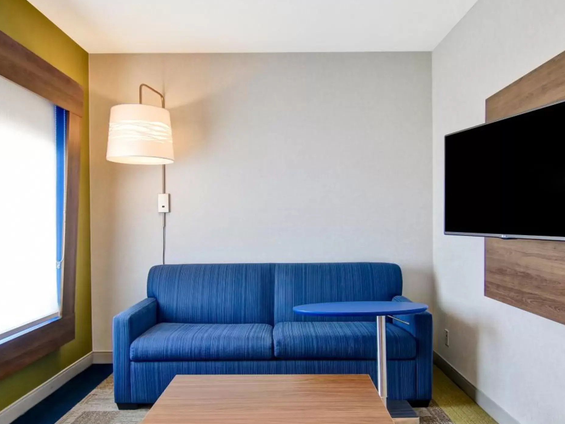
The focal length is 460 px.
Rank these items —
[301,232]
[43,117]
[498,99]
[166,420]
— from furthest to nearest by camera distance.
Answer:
[301,232]
[43,117]
[498,99]
[166,420]

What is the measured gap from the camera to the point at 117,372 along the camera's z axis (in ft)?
9.27

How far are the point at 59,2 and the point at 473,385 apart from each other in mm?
3589

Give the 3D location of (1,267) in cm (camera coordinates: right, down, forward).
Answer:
(-156, 31, 254)

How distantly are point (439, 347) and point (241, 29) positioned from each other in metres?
2.83

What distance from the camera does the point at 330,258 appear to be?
373 centimetres

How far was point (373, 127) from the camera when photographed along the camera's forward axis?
12.4 ft

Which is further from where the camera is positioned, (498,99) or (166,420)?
(498,99)

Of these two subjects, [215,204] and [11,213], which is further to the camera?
[215,204]

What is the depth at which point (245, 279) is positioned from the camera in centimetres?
347

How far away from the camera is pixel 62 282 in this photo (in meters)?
3.15

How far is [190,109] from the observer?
3.80 meters

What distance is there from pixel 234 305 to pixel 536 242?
207cm

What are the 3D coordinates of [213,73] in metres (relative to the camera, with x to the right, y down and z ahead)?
(-0.56, -1.12, 3.81)

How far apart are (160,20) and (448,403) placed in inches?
125

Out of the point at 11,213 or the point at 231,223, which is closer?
the point at 11,213

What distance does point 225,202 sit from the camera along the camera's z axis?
3755mm

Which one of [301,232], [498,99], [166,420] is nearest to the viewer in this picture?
[166,420]

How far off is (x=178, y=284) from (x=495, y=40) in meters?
2.63

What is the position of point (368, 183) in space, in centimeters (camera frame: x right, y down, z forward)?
(70, -23, 375)

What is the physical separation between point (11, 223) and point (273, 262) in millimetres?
1865

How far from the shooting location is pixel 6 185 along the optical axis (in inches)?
103

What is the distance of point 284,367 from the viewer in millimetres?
2827
